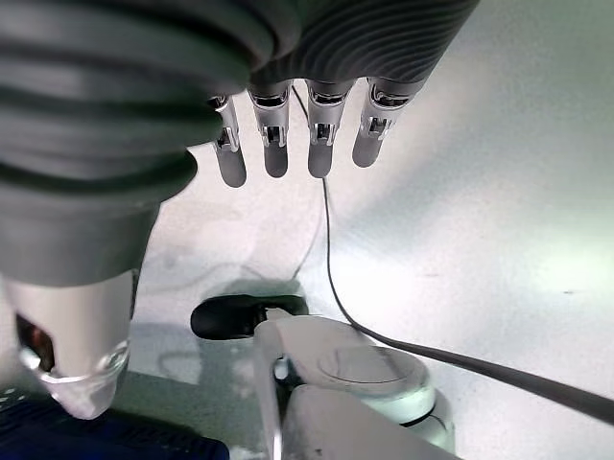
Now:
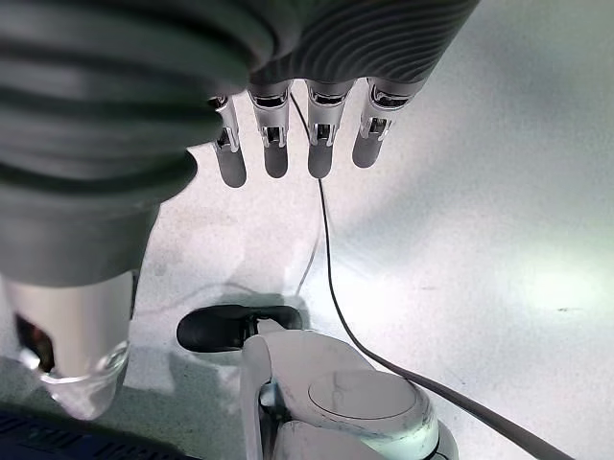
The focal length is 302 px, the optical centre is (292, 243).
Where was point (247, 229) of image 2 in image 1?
[253, 222]
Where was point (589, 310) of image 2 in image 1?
[595, 292]
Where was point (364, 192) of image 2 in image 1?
[367, 182]
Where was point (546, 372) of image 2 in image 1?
[550, 354]
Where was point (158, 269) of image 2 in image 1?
[170, 263]
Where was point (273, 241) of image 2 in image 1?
[279, 233]
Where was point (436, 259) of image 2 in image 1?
[439, 246]
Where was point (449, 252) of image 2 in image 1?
[453, 239]
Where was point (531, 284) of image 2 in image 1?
[536, 268]
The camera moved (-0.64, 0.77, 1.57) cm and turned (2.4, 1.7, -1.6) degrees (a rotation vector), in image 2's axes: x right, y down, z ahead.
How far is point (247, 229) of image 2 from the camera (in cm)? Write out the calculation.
Same point in image 1: (253, 222)
Lens distortion: small
Corrected for the turn = (253, 222) rotated by (-2.4, -1.7, 1.6) degrees = (244, 233)
Shift in y = 233 - 229 = 4 px, too small to triangulate
Estimated depth ≈ 55.6 cm
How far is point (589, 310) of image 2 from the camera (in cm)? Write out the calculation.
Same point in image 1: (595, 292)
Lens distortion: small
Corrected for the turn = (595, 292) rotated by (-2.4, -1.7, 1.6) degrees = (578, 312)
Shift in x = 578 - 589 = -11 px
Pixels from centre = 578 - 292 = 286 px
Depth = (focal length × move right - pixels from centre × move ahead) / shift = (302 × (-0.64) - 286 × 1.57) / (-11) = (-193.28 - 449.02) / (-11) = -642.3 / (-11) = 58.4 cm
